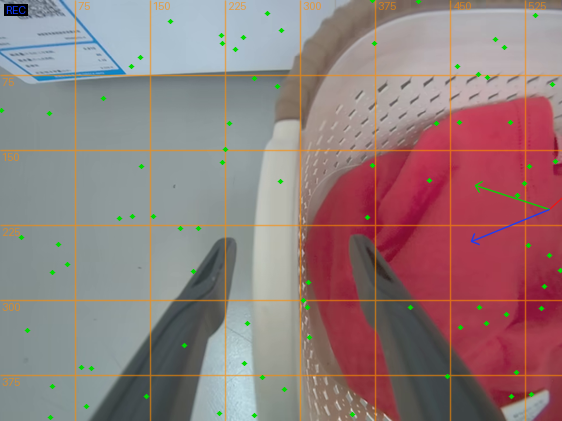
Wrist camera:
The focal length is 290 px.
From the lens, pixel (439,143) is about 15.3 cm away.
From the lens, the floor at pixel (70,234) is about 23.6 cm away.
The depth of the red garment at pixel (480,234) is 13.8 cm.
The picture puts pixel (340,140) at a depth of 16.3 cm.
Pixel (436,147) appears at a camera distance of 15.4 cm.
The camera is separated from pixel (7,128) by 24.3 cm.
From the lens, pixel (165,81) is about 24.5 cm away.
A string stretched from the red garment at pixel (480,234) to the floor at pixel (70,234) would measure 28.8 cm.
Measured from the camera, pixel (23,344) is 22.9 cm away.
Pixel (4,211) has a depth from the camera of 23.9 cm.
